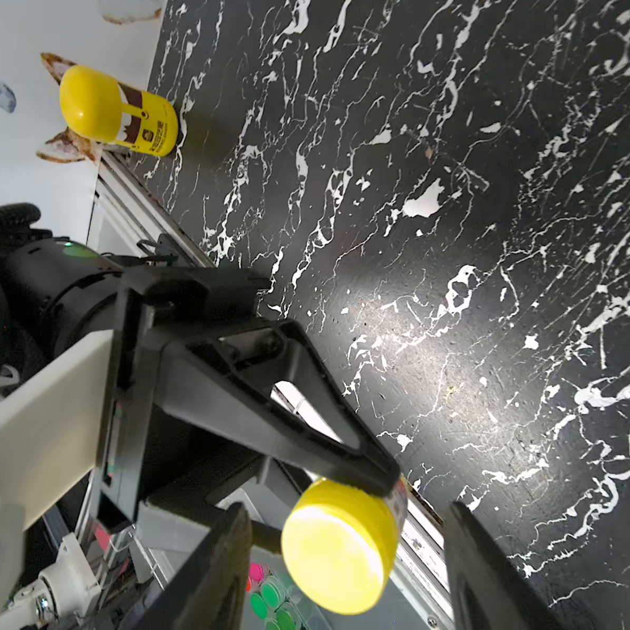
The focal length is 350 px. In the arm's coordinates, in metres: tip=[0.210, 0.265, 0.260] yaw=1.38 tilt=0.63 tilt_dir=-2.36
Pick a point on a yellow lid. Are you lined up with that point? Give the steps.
Yellow lid: pixel (339, 534)
Going straight down, the gripper lands at: (359, 510)
Offset right in the image: about -0.004 m
Offset up in the image: about -0.006 m
Image right, in the arm's axes = (cos(yaw), sin(yaw)) = (cos(1.38), sin(1.38)) = (0.190, 0.982)
Image up, in the arm's axes = (-sin(yaw), cos(yaw)) = (-0.982, 0.190)
Move = offset right * image right + offset up * image up = -0.004 * (0.190, 0.982) + (-0.006) * (-0.982, 0.190) = (0.005, -0.005) m
New position = tip + move = (0.210, 0.265) + (0.005, -0.005) = (0.215, 0.260) m
Length of the move = sqrt(0.005^2 + (-0.005)^2) = 0.007 m
Lined up (within 0.02 m)? 0.007 < 0.02, so yes
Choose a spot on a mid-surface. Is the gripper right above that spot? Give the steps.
Mid-surface: pixel (542, 202)
Going straight down, the gripper lands at: (359, 510)
Offset right in the image: about 0.026 m
Offset up in the image: about 0.115 m
Image right, in the arm's axes = (cos(yaw), sin(yaw)) = (cos(1.38), sin(1.38)) = (0.190, 0.982)
Image up, in the arm's axes = (-sin(yaw), cos(yaw)) = (-0.982, 0.190)
Move = offset right * image right + offset up * image up = 0.026 * (0.190, 0.982) + 0.115 * (-0.982, 0.190) = (-0.108, 0.047) m
New position = tip + move = (0.210, 0.265) + (-0.108, 0.047) = (0.102, 0.312) m
Length of the move = sqrt((-0.108)^2 + 0.047^2) = 0.118 m
Lined up (within 0.02 m)? 0.118 >= 0.02, so no
